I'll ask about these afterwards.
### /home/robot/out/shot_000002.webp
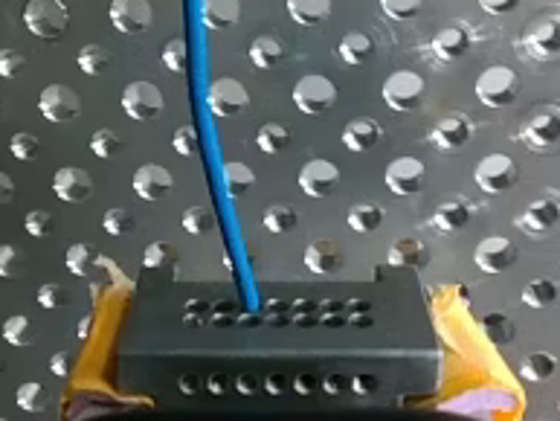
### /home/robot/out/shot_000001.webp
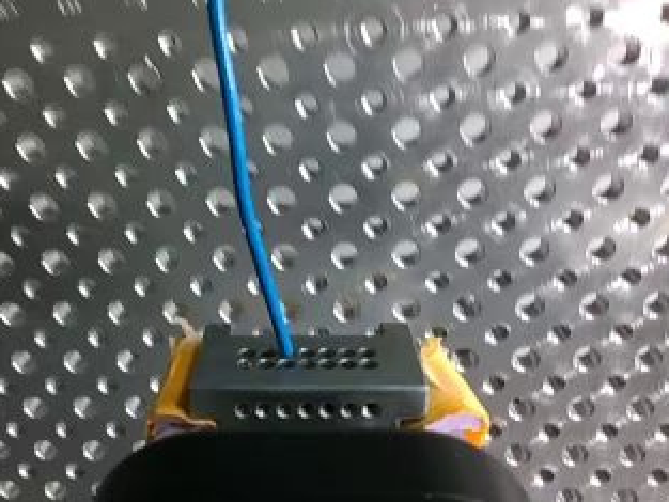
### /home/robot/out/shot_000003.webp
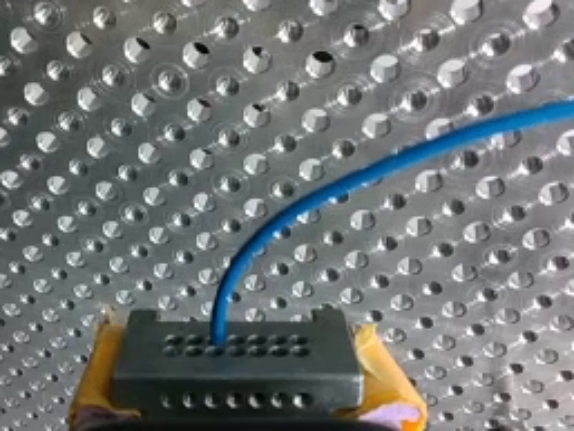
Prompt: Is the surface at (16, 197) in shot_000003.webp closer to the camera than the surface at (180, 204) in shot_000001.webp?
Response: no

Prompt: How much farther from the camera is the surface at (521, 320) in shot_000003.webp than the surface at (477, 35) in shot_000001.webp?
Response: 8.3cm

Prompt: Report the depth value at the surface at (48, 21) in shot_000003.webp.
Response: 21.9cm

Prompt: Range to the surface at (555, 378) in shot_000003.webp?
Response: 29.0cm

